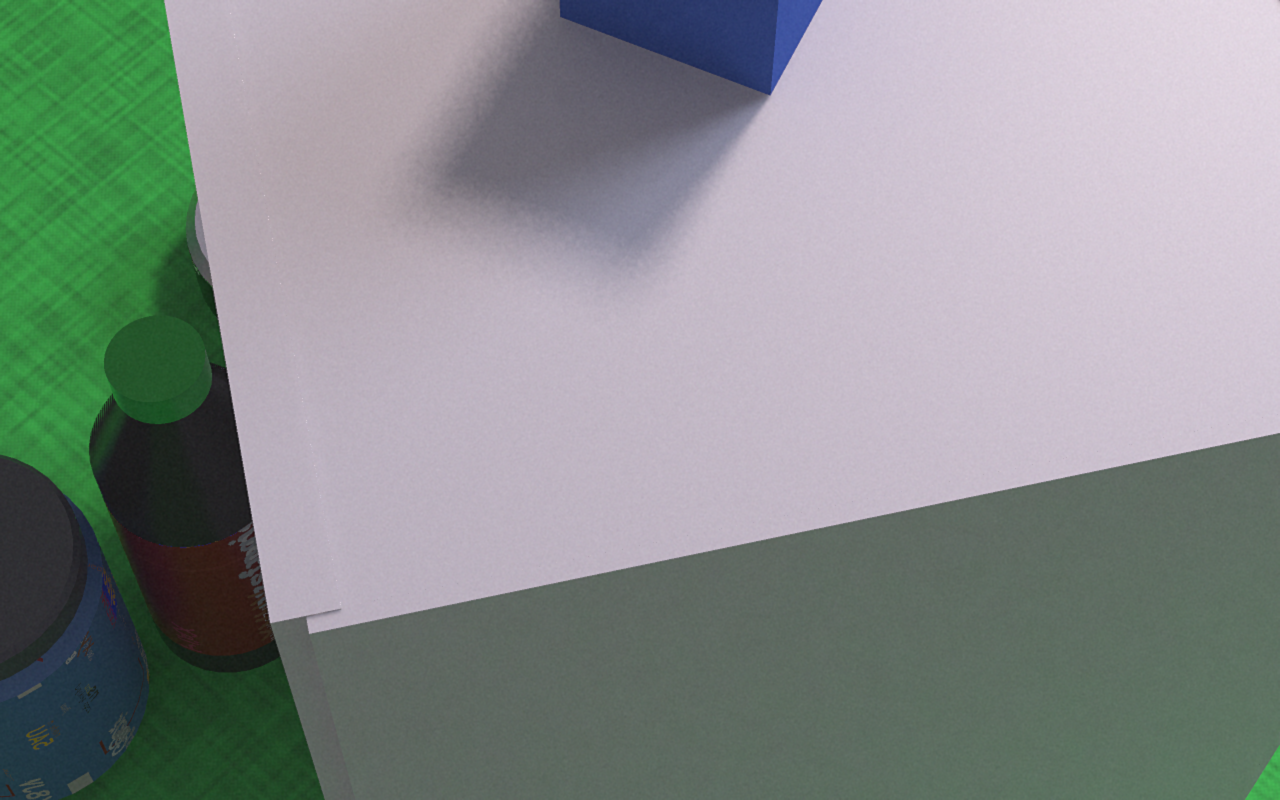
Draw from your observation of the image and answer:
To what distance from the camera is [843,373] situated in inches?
18.56

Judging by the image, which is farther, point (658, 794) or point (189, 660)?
point (189, 660)

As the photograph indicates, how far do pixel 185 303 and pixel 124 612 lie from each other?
161 millimetres

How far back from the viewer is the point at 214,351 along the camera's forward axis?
2.981 ft

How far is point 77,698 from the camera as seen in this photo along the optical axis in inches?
30.26

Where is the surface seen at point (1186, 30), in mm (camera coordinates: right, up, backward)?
(117, 79, -514)

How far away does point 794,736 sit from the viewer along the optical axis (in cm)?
54.7

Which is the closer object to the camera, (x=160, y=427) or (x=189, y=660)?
(x=160, y=427)

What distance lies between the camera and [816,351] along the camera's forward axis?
474mm

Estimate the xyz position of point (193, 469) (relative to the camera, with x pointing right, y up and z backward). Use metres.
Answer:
(-0.136, -0.021, -0.734)

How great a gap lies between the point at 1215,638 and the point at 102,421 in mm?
357

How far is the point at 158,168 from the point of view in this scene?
37.42 inches

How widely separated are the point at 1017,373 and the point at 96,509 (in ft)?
1.603

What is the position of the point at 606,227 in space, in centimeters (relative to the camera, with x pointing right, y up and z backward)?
(-0.7, 3.5, -48.8)

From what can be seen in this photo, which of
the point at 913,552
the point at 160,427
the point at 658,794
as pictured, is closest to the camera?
the point at 913,552

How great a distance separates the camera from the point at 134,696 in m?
0.814

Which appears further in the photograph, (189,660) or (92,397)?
(92,397)

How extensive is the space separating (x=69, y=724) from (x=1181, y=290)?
1.423ft

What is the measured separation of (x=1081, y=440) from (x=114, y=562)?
0.488 m

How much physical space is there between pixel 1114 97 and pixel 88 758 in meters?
0.450

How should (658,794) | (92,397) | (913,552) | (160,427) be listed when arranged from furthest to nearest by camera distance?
(92,397) → (160,427) → (658,794) → (913,552)

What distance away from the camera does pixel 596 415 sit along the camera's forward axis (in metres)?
0.467

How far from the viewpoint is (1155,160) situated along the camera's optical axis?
0.497 metres
